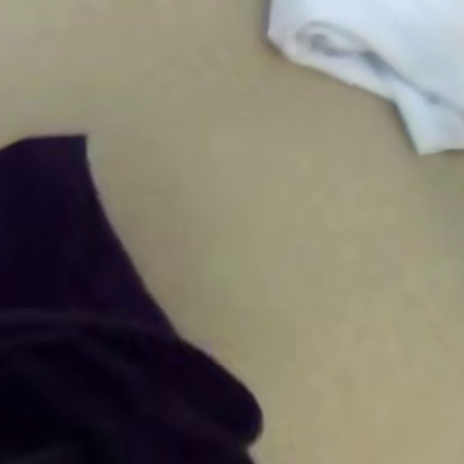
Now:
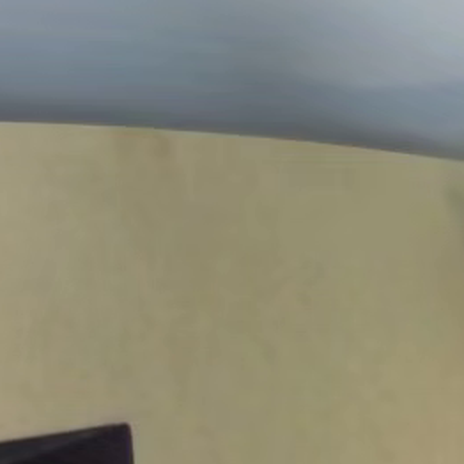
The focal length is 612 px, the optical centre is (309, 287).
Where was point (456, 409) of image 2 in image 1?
[231, 189]
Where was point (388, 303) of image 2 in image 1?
[83, 67]
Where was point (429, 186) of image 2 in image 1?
out of view
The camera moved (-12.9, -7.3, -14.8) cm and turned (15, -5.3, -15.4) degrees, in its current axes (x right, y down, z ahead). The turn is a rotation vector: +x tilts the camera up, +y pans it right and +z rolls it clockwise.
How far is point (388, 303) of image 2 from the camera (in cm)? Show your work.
In image 1: (83, 67)
Lens distortion: too large to triangulate
Depth: about 47.6 cm
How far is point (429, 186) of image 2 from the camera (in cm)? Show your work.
In image 1: out of view, so can't triangulate
Depth: about 55.1 cm
